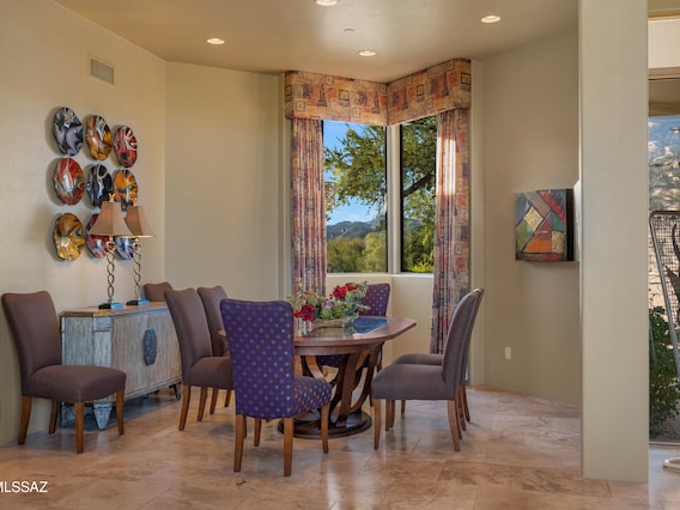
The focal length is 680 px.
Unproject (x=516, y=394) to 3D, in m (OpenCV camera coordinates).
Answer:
(1.58, 1.25, 6.07)

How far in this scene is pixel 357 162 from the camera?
7.65m

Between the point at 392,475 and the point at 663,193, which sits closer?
the point at 392,475

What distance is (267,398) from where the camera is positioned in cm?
379

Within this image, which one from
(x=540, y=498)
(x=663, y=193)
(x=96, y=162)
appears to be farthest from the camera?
(x=96, y=162)

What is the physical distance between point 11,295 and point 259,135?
322 cm

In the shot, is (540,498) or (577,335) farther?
(577,335)

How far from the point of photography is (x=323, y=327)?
15.3 ft

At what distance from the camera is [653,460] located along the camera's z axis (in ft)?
13.5

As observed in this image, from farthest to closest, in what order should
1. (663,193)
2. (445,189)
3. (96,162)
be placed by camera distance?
(445,189) → (96,162) → (663,193)

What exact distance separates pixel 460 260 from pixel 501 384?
1222mm

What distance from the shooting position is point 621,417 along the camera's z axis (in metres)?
3.70

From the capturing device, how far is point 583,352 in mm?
3735

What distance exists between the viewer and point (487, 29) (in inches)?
220

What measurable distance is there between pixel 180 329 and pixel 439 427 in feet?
6.49

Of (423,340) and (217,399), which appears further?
(423,340)

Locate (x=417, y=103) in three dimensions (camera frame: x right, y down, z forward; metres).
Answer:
(0.79, -1.55, 6.93)

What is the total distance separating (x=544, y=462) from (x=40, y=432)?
3388 millimetres

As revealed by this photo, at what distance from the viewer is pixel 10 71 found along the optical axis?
455 centimetres

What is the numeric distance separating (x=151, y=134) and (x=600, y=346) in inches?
173

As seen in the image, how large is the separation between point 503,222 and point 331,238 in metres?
2.07

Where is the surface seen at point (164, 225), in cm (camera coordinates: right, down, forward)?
(-169, -28, 648)

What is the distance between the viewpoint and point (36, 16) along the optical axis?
4.80 metres
